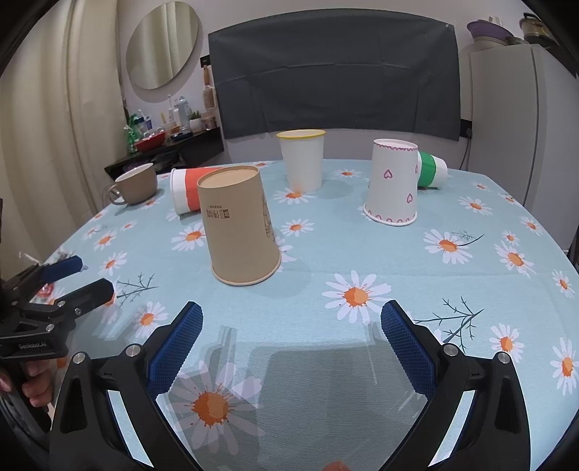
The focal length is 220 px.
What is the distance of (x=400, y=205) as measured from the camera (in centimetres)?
22.9

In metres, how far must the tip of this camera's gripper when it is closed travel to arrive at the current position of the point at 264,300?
0.051

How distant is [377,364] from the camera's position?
0.388 feet

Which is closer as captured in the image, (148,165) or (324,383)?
(324,383)

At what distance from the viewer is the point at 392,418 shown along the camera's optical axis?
86 mm

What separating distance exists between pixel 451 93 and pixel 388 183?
93.7 cm

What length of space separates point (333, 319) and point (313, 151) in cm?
23.1

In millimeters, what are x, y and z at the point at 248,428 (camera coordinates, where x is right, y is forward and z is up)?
(-23, 93, -106)

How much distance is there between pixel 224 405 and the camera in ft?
0.343

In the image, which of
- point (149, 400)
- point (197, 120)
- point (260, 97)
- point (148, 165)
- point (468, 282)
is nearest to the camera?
point (149, 400)

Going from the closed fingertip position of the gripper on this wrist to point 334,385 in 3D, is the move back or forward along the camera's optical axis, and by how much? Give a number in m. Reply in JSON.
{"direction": "back", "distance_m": 0.017}

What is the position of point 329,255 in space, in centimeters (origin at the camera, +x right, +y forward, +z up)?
(4.0, 21.2, -1.3)

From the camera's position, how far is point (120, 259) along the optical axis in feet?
0.790

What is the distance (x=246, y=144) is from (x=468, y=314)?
3.620ft

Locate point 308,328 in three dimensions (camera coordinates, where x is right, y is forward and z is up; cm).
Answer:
(1.4, 14.9, -6.1)

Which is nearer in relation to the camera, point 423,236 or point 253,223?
point 253,223

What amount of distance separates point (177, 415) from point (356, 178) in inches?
15.79

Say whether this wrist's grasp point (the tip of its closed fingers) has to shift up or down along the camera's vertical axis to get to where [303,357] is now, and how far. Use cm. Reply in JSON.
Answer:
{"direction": "down", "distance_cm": 3.8}

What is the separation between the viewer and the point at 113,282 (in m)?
0.203

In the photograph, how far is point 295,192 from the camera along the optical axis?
1.116 ft

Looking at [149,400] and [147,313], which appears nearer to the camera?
[149,400]

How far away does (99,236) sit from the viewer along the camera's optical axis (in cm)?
31.1

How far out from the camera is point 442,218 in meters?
0.245

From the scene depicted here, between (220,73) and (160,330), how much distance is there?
3.813 ft

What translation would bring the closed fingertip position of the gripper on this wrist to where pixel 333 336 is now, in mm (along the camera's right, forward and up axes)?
(30, 12, -28)

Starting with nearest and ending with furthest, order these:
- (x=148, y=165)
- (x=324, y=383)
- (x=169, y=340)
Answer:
(x=169, y=340) → (x=324, y=383) → (x=148, y=165)

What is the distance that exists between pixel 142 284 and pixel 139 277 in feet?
0.051
